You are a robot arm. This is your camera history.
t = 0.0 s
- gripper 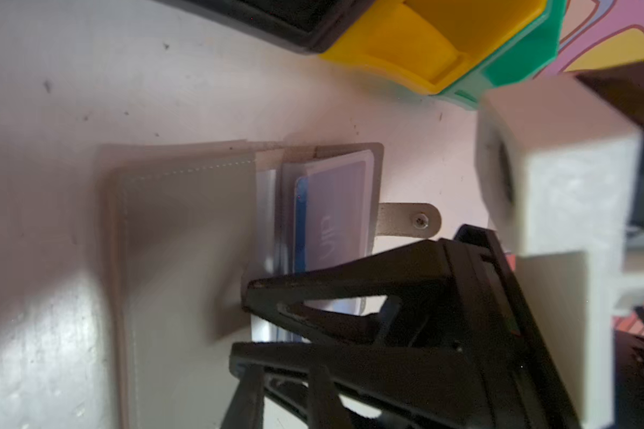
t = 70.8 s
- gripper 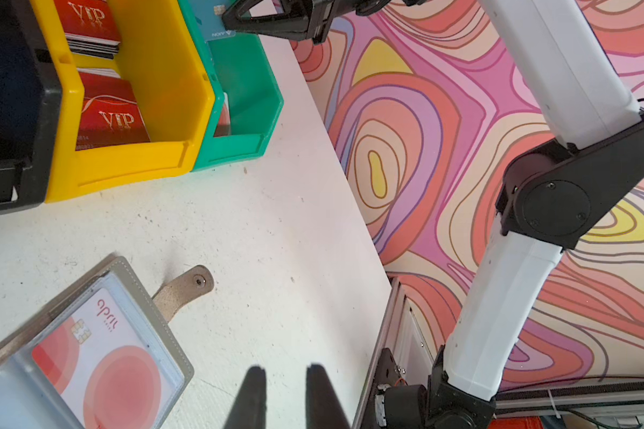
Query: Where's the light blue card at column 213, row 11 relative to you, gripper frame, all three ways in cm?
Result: left 6.6 centimeters, up 6.9 centimeters, forward 32.8 centimeters
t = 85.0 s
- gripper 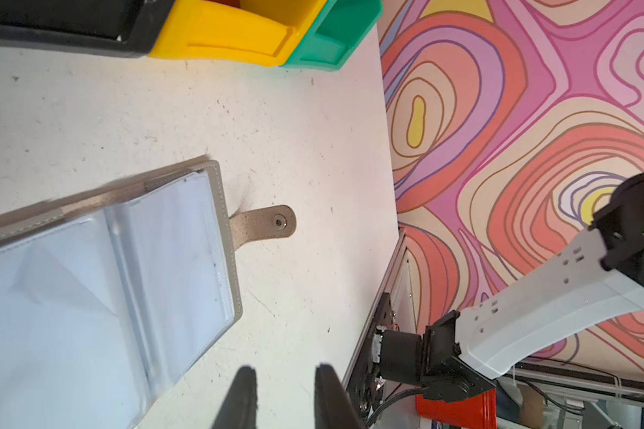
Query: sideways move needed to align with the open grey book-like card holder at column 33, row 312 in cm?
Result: left 9.3 centimeters
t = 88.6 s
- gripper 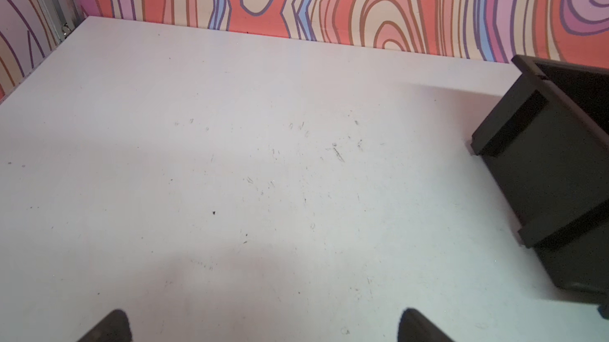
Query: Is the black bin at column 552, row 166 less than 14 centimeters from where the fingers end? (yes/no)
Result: no
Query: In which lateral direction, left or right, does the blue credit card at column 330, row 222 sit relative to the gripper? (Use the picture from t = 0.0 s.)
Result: right
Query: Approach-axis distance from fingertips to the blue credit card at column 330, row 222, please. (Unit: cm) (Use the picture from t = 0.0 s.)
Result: 9.0 centimeters
